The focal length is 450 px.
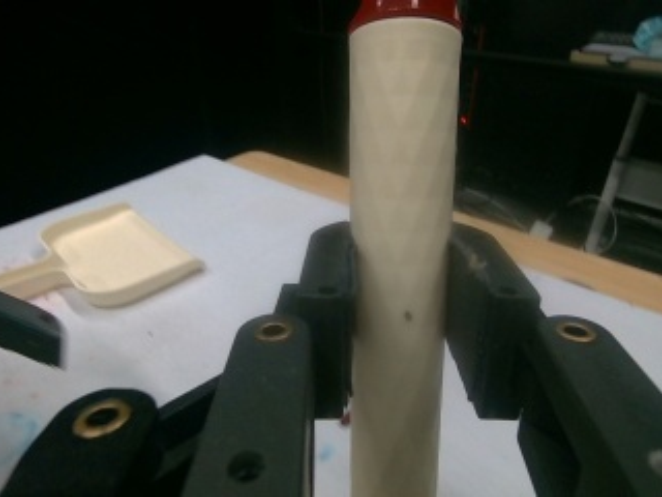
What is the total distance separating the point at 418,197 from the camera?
0.290 feet

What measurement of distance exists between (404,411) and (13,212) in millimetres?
1024

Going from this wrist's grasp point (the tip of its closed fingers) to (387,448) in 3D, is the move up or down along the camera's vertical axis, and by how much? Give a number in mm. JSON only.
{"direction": "down", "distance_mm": 37}

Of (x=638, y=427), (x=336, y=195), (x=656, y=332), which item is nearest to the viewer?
(x=638, y=427)

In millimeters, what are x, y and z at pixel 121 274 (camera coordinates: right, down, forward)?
(-198, 24, 440)

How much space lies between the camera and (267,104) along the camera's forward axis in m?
1.352

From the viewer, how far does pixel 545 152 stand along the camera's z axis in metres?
1.641

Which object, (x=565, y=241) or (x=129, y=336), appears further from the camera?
(x=565, y=241)

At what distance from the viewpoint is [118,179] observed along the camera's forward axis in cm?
104.3

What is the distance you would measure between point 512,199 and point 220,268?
1636mm

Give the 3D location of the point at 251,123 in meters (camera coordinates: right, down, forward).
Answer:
(-0.229, -0.364, 1.322)

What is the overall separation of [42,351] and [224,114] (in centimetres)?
113.6

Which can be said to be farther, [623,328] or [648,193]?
[648,193]

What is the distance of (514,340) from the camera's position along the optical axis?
0.244ft

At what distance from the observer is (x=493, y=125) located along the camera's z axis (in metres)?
1.753

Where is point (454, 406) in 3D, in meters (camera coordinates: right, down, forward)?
(0.083, 0.106, 0.297)

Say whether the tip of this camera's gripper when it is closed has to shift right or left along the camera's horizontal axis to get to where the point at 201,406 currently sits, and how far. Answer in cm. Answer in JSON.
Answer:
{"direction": "left", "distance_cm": 3.7}

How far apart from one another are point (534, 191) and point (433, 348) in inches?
72.39

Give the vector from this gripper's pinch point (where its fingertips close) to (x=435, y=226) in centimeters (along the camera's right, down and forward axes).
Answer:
(0.5, -1.1, -2.1)

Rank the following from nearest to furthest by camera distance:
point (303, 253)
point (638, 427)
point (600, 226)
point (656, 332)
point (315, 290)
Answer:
point (638, 427)
point (315, 290)
point (656, 332)
point (303, 253)
point (600, 226)

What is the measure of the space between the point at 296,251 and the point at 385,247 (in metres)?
0.379

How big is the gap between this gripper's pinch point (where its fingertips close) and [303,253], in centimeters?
35.6

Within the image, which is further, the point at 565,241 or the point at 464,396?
the point at 565,241

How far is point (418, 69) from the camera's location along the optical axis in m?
0.084

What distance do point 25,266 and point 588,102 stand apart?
1640 millimetres

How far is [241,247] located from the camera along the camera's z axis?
0.479 meters

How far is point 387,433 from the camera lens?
3.82 inches
